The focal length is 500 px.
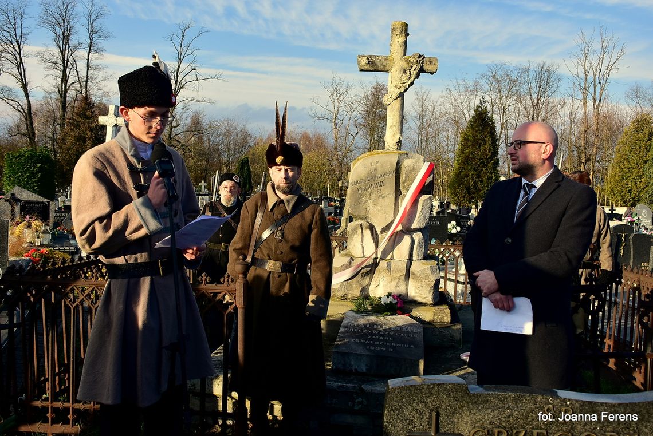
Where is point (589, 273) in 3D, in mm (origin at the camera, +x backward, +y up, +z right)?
(-5301, -582, 2767)

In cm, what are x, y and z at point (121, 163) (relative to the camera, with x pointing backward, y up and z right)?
(-238, 26, -97)

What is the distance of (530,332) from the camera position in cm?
261

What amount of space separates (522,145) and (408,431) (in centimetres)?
166

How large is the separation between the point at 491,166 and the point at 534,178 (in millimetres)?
22487

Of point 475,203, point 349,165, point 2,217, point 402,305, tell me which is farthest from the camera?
point 349,165

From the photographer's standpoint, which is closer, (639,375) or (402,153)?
(639,375)

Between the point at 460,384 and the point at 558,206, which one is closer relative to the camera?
the point at 460,384

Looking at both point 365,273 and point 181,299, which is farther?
point 365,273

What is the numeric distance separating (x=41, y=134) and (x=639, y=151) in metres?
43.0

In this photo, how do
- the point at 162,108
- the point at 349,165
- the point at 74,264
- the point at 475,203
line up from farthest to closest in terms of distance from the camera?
the point at 349,165
the point at 475,203
the point at 74,264
the point at 162,108

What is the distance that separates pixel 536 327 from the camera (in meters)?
2.64

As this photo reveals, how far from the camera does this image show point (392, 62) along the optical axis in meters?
7.06

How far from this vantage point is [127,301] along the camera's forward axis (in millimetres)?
2371

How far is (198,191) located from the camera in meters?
27.0

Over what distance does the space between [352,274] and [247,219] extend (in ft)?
9.07

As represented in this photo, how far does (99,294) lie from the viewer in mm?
3613

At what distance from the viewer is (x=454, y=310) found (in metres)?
6.30

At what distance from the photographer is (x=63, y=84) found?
3681 cm

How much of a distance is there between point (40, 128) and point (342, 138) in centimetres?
2897

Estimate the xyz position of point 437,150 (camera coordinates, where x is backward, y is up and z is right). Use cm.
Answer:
(-3925, 525, 865)

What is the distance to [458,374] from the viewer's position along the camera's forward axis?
4.62 m

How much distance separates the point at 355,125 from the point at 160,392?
116 feet
